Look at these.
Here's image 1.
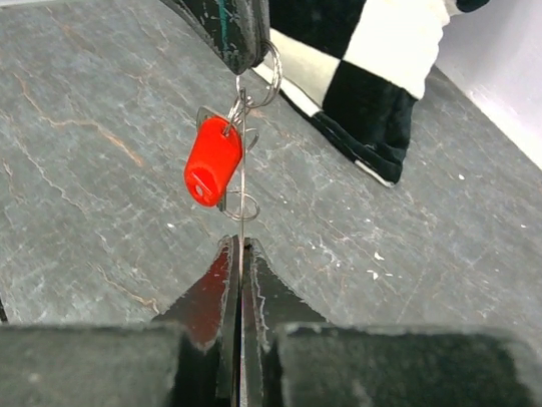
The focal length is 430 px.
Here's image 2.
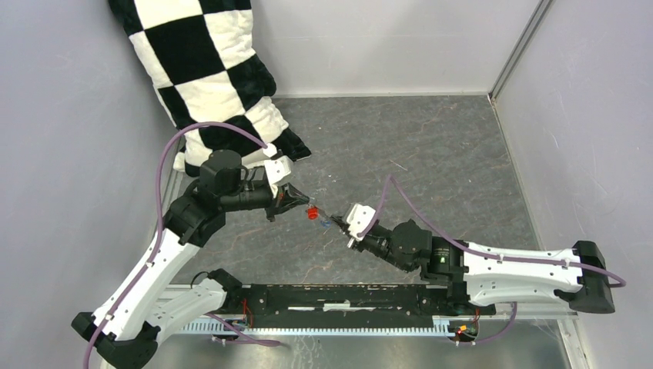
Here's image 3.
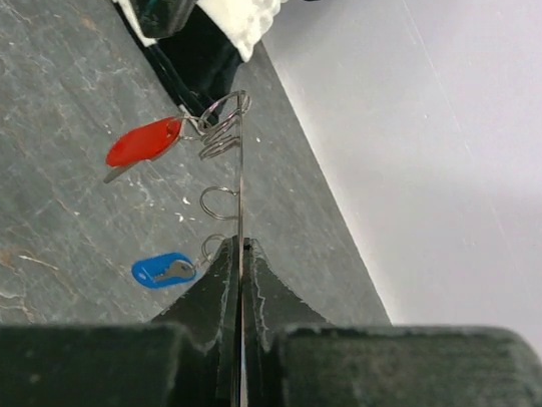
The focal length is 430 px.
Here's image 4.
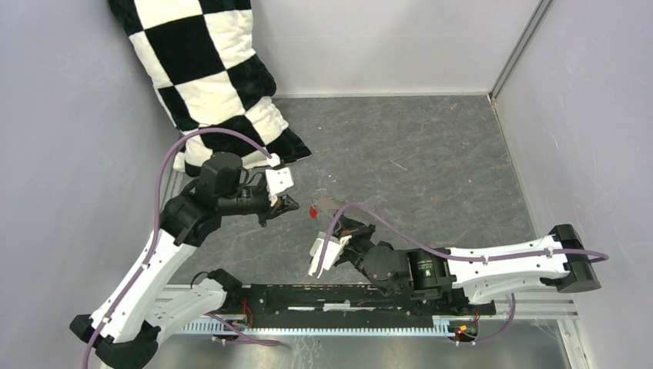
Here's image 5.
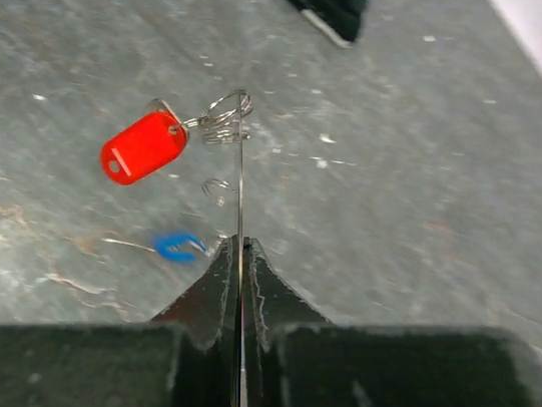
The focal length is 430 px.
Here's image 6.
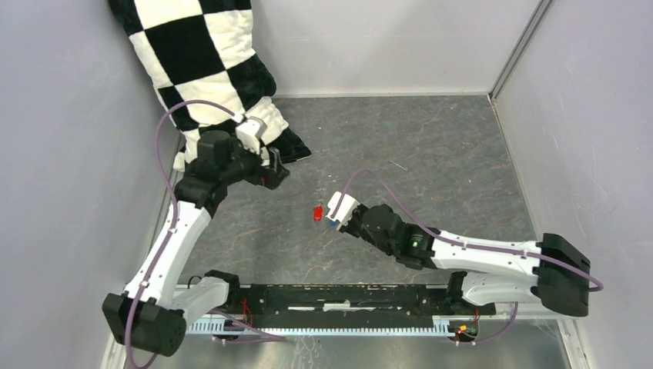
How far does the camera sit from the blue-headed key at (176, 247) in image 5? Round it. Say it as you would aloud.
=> Thirty centimetres
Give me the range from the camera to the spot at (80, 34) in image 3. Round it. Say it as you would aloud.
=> Forty-six centimetres
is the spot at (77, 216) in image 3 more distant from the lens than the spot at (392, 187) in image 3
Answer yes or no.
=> No
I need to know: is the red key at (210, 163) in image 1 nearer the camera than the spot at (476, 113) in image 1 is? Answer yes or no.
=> Yes
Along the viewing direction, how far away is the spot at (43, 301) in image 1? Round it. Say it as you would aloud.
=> Thirty-five centimetres
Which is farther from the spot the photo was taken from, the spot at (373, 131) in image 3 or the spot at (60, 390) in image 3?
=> The spot at (373, 131) in image 3
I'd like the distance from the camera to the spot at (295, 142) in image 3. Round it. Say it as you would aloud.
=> Seventy-six centimetres
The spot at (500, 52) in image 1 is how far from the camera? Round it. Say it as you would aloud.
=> Sixty-eight centimetres
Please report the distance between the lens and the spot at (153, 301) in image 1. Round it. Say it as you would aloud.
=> Thirty-eight centimetres
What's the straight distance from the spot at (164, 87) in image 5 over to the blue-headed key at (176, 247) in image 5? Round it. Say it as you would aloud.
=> Twelve centimetres
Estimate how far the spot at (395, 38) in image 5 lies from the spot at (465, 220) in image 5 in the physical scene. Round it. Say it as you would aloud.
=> Twenty centimetres
